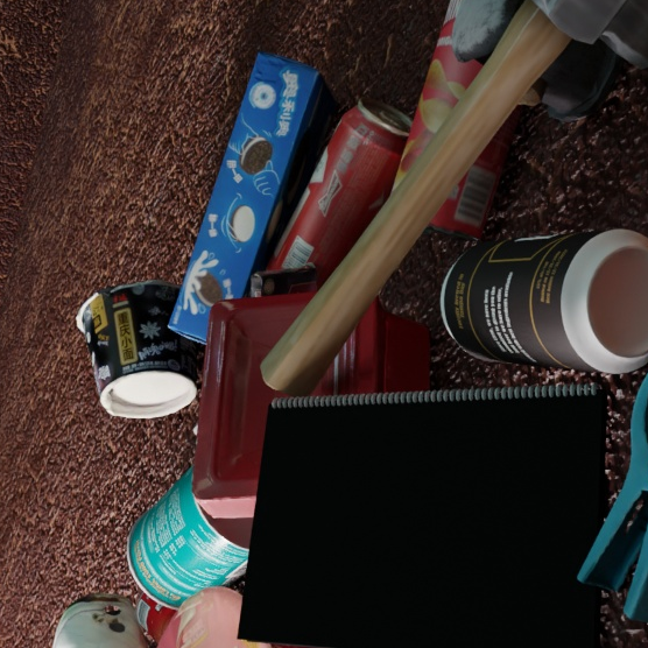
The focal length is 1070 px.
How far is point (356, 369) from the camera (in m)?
0.68
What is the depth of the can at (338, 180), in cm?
86.4
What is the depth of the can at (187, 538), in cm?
89.6
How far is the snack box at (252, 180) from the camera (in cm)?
94.3
